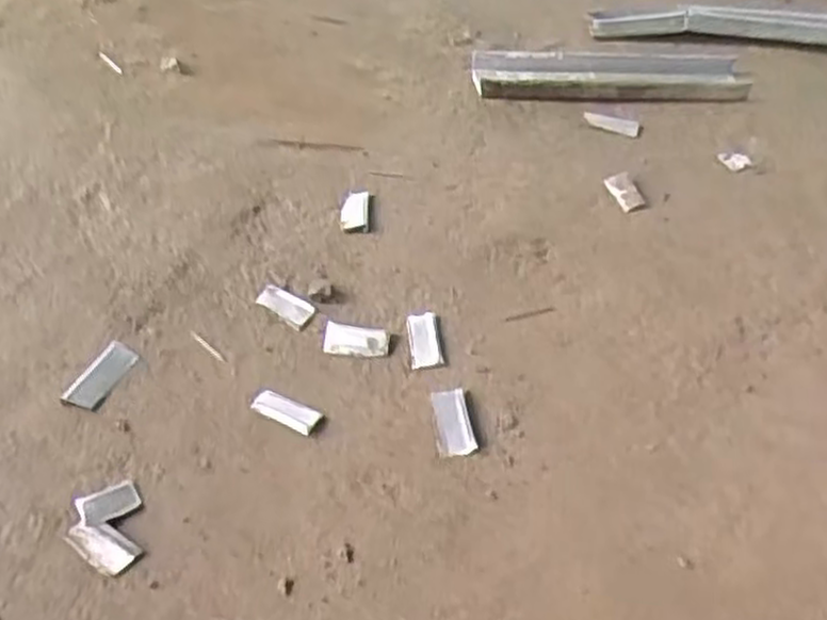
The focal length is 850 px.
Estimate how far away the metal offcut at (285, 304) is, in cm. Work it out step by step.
Edges: (262, 289), (309, 321)
Actual size ~ 3.8 cm
Size in pixels = sqrt((309 - 262)**2 + (321 - 289)**2) = 57 px
Depth = focal length * actual size / size in pixels = 850 * 3.8 / 57 = 56.7 cm
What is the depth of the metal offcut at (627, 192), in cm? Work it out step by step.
Edges: (613, 175), (635, 210)
Actual size ~ 3.3 cm
Size in pixels = sqrt((635 - 613)**2 + (210 - 175)**2) = 41 px
Depth = focal length * actual size / size in pixels = 850 * 3.3 / 41 = 68.4 cm
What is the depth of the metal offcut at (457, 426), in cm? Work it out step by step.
Edges: (448, 390), (460, 456)
Actual size ~ 4.1 cm
Size in pixels = sqrt((460 - 448)**2 + (456 - 390)**2) = 67 px
Depth = focal length * actual size / size in pixels = 850 * 4.1 / 67 = 52.0 cm
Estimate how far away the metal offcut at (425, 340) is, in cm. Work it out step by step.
Edges: (418, 314), (428, 368)
Actual size ~ 3.6 cm
Size in pixels = sqrt((428 - 418)**2 + (368 - 314)**2) = 55 px
Depth = focal length * actual size / size in pixels = 850 * 3.6 / 55 = 55.6 cm
